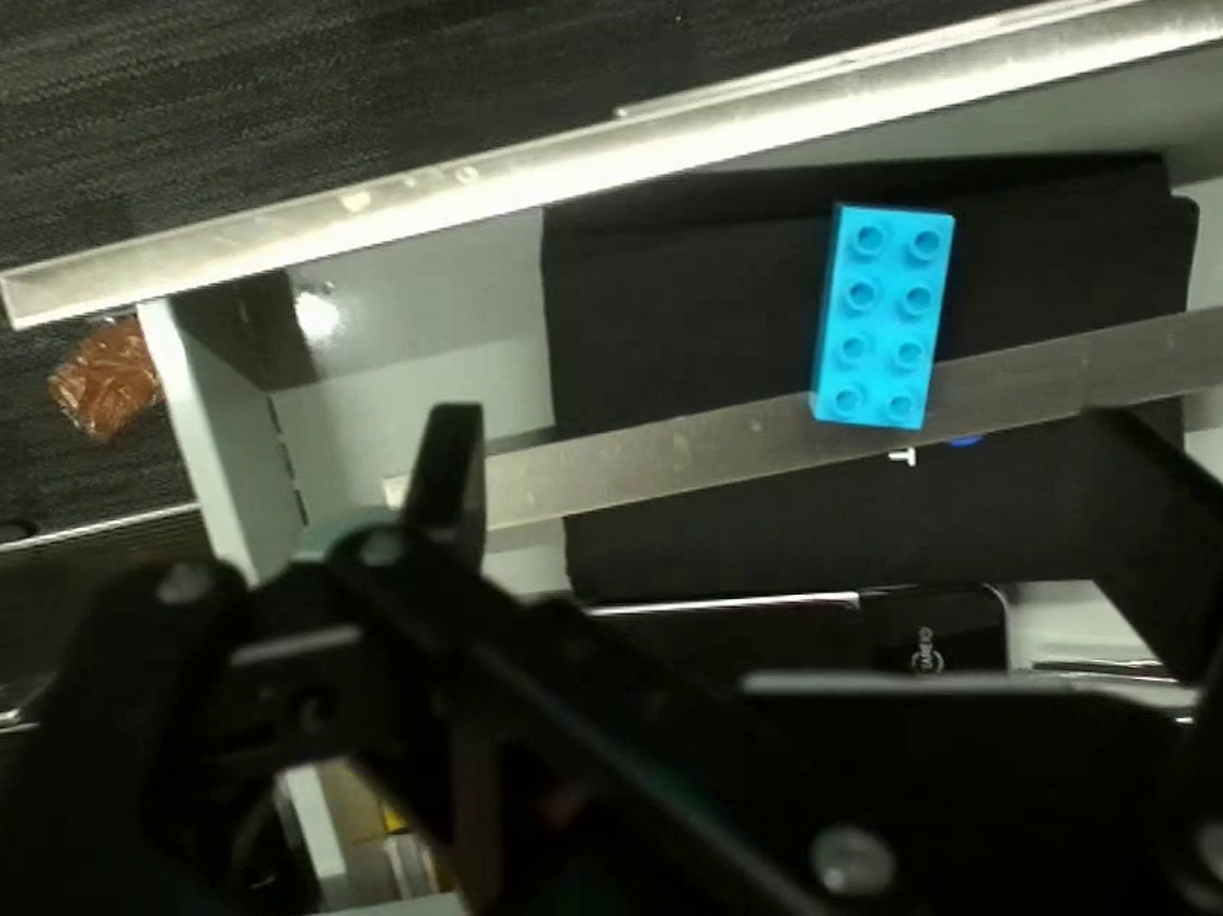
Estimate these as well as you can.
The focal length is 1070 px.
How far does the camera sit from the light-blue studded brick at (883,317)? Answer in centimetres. 31.8 centimetres
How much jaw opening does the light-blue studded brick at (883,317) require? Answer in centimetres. 3.5 centimetres
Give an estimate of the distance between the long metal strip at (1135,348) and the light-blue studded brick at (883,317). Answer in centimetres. 9.0 centimetres
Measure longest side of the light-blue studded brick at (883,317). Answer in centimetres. 6.6 centimetres
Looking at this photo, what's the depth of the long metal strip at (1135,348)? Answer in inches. 13.4 inches
